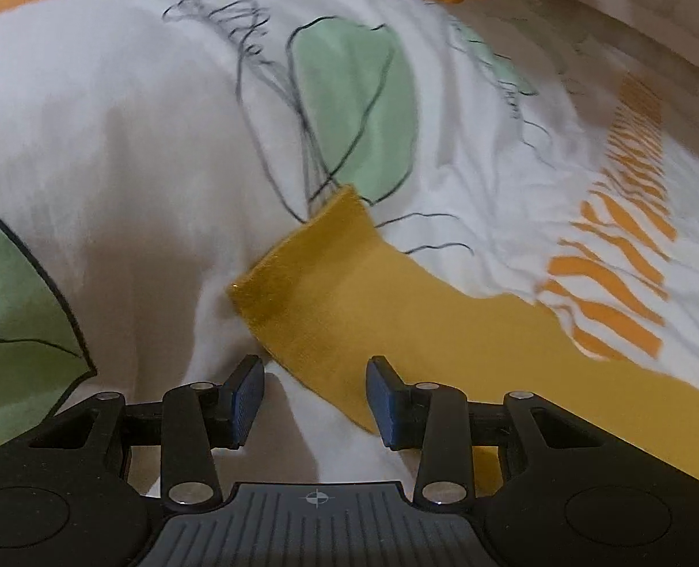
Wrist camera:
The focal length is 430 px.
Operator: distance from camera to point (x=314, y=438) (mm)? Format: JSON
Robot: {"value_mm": 128}
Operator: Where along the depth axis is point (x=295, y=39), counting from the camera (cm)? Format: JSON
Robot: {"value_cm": 17.3}
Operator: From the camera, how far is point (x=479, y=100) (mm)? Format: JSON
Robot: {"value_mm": 291}
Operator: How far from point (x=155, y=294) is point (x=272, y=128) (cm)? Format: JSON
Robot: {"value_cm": 7.8}
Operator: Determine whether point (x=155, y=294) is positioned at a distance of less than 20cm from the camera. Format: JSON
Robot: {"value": true}
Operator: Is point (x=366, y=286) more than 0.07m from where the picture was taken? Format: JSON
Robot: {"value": true}
